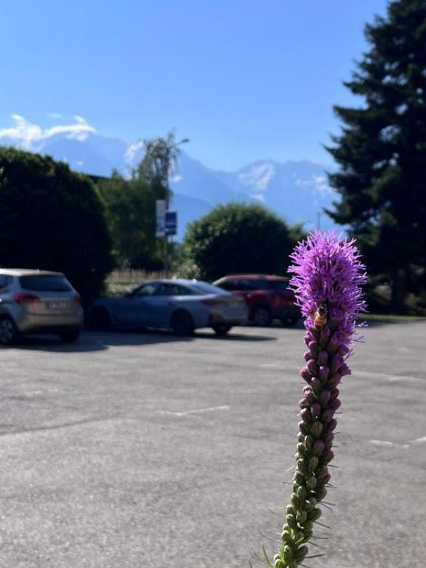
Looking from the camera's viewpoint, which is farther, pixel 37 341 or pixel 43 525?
pixel 37 341

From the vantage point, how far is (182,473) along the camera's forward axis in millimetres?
7210

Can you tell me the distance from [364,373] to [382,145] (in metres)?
26.2

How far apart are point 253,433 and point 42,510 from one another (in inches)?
133

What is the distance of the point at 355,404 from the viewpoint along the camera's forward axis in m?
11.6

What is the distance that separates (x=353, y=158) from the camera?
40890mm

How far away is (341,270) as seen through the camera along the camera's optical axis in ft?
4.16

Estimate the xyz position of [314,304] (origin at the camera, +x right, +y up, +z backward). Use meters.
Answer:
(0.14, -0.03, -1.25)

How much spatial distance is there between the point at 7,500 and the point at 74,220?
20.6m

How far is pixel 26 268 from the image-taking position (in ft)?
82.7

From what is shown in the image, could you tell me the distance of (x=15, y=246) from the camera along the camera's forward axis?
81.9ft

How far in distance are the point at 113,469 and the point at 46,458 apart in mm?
679

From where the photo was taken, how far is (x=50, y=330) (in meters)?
19.6

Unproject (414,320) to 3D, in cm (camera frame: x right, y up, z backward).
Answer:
(782, -143, -3526)

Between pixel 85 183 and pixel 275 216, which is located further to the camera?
pixel 275 216

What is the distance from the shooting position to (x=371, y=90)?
40582mm

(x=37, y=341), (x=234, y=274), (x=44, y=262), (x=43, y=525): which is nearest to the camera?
(x=43, y=525)

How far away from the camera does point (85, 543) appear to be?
5.35m

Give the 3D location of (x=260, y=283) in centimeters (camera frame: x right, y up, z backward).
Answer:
(155, 2, -2932)

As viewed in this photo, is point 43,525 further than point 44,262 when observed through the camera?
No

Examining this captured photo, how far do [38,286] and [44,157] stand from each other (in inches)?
338

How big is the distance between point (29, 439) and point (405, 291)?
113 ft

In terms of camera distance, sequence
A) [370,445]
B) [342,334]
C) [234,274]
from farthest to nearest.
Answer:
[234,274] → [370,445] → [342,334]
